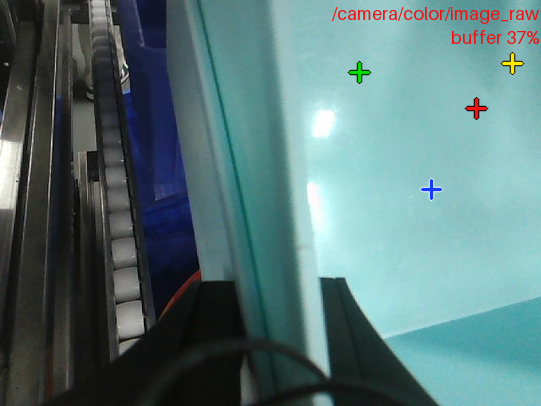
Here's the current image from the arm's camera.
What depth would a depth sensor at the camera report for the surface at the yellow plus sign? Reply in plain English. The image puts the surface at the yellow plus sign at a depth of 21.5cm.
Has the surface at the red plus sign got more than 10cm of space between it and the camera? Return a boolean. True
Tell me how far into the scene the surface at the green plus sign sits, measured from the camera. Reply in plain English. From the viewpoint of this photo, the surface at the green plus sign is 19.1cm away.
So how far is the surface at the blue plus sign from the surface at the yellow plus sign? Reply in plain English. Measured point to point, the surface at the blue plus sign and the surface at the yellow plus sign are 7.8cm apart.
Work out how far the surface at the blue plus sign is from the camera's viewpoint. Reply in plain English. The image puts the surface at the blue plus sign at a depth of 21.0cm.
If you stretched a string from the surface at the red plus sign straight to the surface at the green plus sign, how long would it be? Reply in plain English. The straight-line distance between the surface at the red plus sign and the surface at the green plus sign is 7.0cm.
